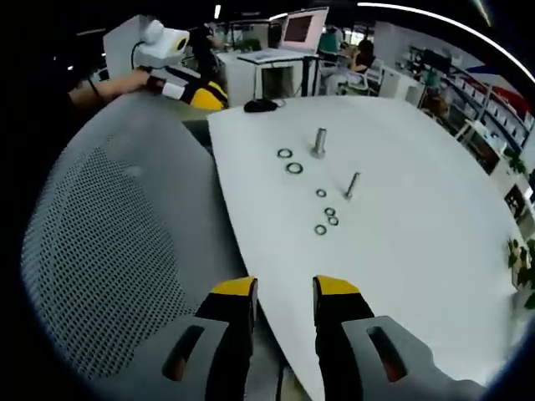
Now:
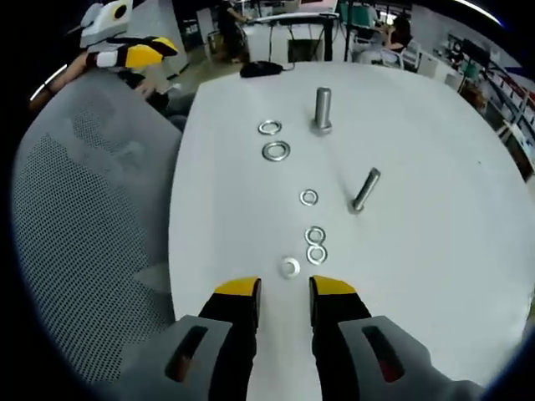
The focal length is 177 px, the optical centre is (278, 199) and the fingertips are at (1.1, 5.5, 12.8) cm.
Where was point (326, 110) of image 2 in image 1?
[322, 142]
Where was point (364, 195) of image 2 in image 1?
[352, 187]
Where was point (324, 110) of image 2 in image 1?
[321, 142]
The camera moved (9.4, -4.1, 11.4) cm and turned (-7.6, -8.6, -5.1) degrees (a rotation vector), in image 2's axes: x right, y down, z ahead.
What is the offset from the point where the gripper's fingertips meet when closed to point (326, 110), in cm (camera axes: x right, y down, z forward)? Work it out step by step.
Same point in image 1: (322, 142)
Lens distortion: noticeable, but triangulation still works here
With the camera's turn undone = (322, 142) rotated by (7.6, 8.6, 5.1) degrees = (362, 117)
Shift in x = 362 − 326 = 36 px
Pixels from centre = 362 − 278 = 84 px
Depth = (focal length × move right − pixels from centre × move ahead) / shift = (177 × 9.4 − 84 × 11.4) / 36 = (1663.8 − 957.6) / 36 = 706.2 / 36 = 19.6 cm
Right of the camera ≈ 6.0 cm
Down from the camera ≈ -11.2 cm
From the fingertips = (right, down, depth) − fingertips = (6.0, -11.2, 19.6) − (1.1, 5.5, 12.8) = (4.9, -16.7, 6.8) cm
Is that point where the fingertips would close? no
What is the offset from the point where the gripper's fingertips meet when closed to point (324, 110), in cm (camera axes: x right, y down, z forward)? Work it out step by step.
Same point in image 1: (321, 142)
Lens distortion: noticeable, but triangulation still works here
With the camera's turn undone = (321, 142) rotated by (7.6, 8.6, 5.1) degrees = (360, 117)
Shift in x = 360 − 324 = 36 px
Pixels from centre = 360 − 278 = 82 px
Depth = (focal length × move right − pixels from centre × move ahead) / shift = (177 × 9.4 − 82 × 11.4) / 36 = (1663.8 − 934.8) / 36 = 729 / 36 = 20.2 cm
Right of the camera ≈ 5.9 cm
Down from the camera ≈ -11.6 cm
From the fingertips = (right, down, depth) − fingertips = (5.9, -11.6, 20.2) − (1.1, 5.5, 12.8) = (4.8, -17.1, 7.4) cm
Is that point where the fingertips would close? no
